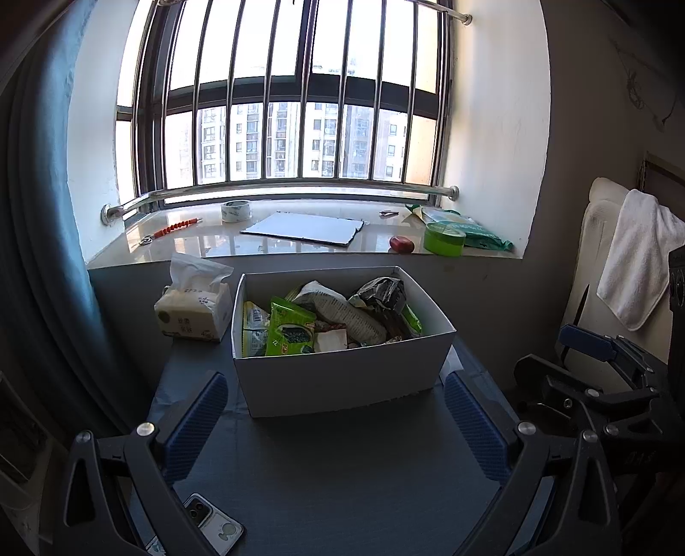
table in frame: Yep
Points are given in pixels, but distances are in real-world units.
Euclidean the spot at pixel (316, 250)–the spot at pixel (406, 184): 0.575 metres
the spot at pixel (467, 480) distance from lens: 0.251 metres
